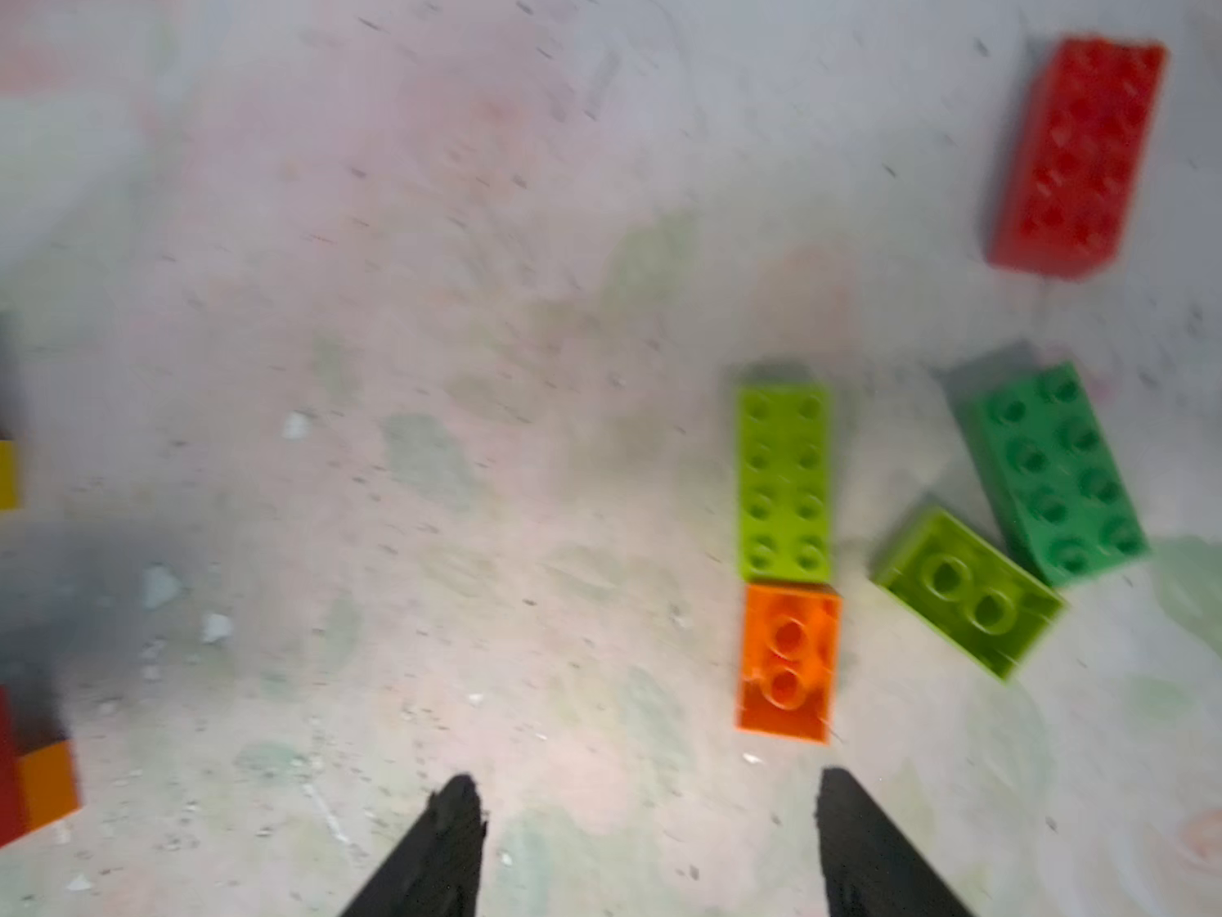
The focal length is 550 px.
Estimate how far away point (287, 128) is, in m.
0.260
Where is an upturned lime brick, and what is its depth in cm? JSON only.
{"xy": [968, 591], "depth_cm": 18.2}
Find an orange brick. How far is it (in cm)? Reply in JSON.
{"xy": [789, 663], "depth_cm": 19.1}
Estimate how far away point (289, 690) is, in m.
0.252
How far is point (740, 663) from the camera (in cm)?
19.5
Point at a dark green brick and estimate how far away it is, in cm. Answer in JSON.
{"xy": [1056, 474], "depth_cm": 17.7}
